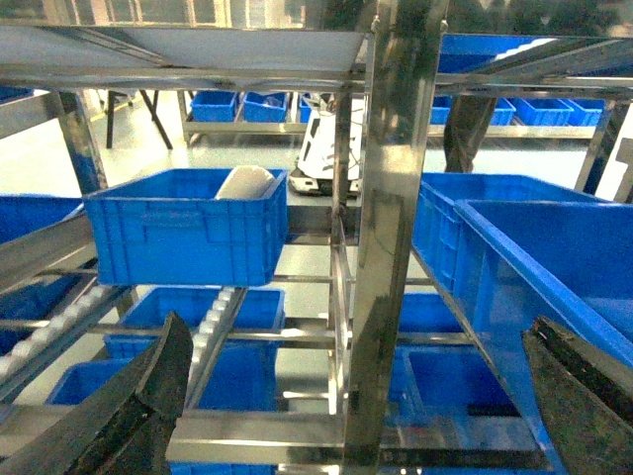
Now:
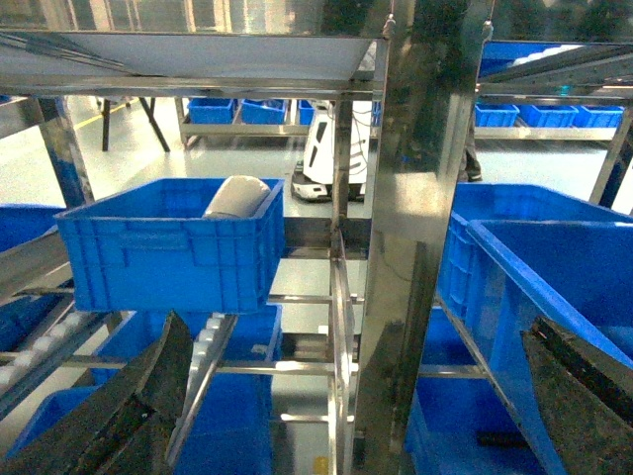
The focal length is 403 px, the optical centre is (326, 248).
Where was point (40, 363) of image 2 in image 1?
[69, 328]
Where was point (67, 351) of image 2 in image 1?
[92, 320]
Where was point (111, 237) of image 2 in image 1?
[133, 215]
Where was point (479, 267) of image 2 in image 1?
[465, 243]
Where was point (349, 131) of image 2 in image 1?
[348, 126]
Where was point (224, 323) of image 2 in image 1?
[233, 296]
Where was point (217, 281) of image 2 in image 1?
[228, 257]
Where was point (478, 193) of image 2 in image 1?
[469, 182]
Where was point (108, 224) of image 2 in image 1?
[130, 203]
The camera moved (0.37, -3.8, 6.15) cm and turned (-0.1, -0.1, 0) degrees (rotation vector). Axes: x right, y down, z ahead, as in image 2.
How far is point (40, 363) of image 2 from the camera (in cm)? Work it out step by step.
Match in image 1: (69, 328)
Lens distortion: small
With the camera's turn undone = (69, 328) rotated by (0.1, 0.1, 0) degrees = (70, 327)
Shift in y = 327 - 363 = -36 px
Pixels from centre = 327 - 248 = 79 px
Depth = (focal length * move down - pixels from centre * move ahead) / shift = (403 * (-3.8) - 79 * 6.15) / (-36) = (-1531.4 - 485.85) / (-36) = -2017.25 / (-36) = 56.0 cm
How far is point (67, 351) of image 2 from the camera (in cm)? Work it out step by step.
Match in image 1: (92, 320)
Lens distortion: small
With the camera's turn undone = (92, 320) rotated by (0.1, 0.1, 0) degrees = (93, 319)
Shift in y = 319 - 351 = -32 px
Pixels from centre = 319 - 248 = 71 px
Depth = (focal length * move down - pixels from centre * move ahead) / shift = (403 * (-3.8) - 71 * 6.15) / (-32) = (-1531.4 - 436.65) / (-32) = -1968.05 / (-32) = 61.5 cm
